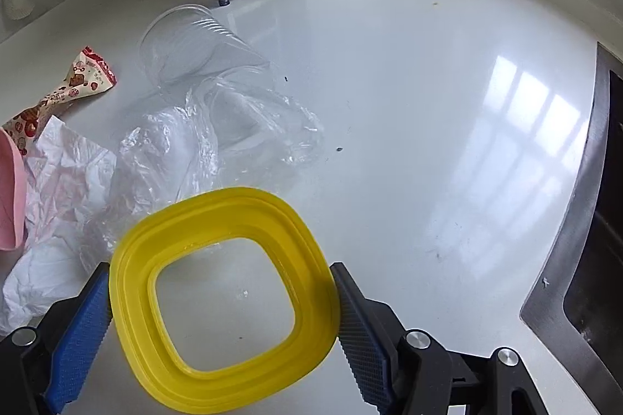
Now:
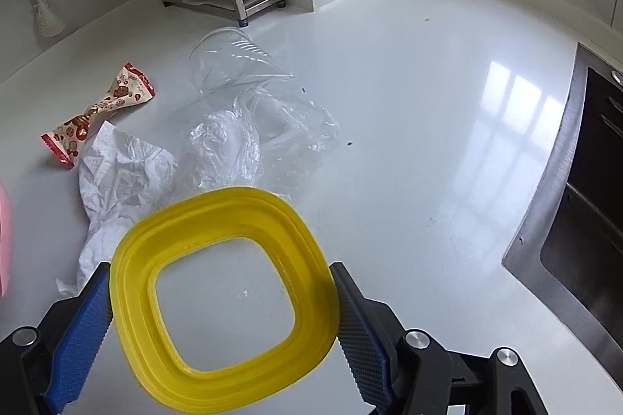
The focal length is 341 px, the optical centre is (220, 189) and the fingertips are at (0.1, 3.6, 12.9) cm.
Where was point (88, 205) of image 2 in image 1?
[28, 216]
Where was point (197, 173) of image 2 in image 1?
[131, 194]
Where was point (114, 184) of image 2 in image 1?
[54, 193]
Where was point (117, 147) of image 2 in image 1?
[63, 147]
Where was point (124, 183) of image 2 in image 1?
[64, 192]
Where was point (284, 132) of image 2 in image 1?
[252, 134]
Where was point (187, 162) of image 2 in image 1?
[120, 179]
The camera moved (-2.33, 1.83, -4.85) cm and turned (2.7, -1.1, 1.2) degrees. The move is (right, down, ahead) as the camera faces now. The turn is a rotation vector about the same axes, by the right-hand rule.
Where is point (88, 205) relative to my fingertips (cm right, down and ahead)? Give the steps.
In image 1: (28, 216)
Lens distortion: too large to triangulate
Estimated depth ≈ 25.9 cm
Right of the camera ≈ -10.6 cm
Down from the camera ≈ 1.3 cm
Offset = (right, down, depth) − fingertips = (-10.6, 1.3, 25.9) − (0.1, 3.6, 12.9) = (-10.7, -2.3, 13.0) cm
Between the fingers? no
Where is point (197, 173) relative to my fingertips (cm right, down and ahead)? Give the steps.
In image 1: (131, 194)
Lens distortion: small
Corrected for the turn = (131, 194) rotated by (-2.7, 1.1, -1.2) degrees = (138, 212)
Disparity in x = 138 − 197 = -59 px
Pixels from centre = 138 − 220 = -82 px
Depth = (focal length × move right − pixels from centre × move ahead) / disparity = (341 × (-2.33) − (-82) × (-4.85)) / (-59) = (-794.53 − 397.7) / (-59) = -1192.23 / (-59) = 20.2 cm
Right of the camera = (x − centre x) × depth / focal length = (197 − 220) × 20.2 / 341 = -1.4 cm
Down from the camera = (y − centre y) × depth / focal length = (173 − 189) × 20.2 / 341 = -0.9 cm
Offset = (right, down, depth) − fingertips = (-1.4, -0.9, 20.2) − (0.1, 3.6, 12.9) = (-1.5, -4.5, 7.3) cm
Between the fingers? no
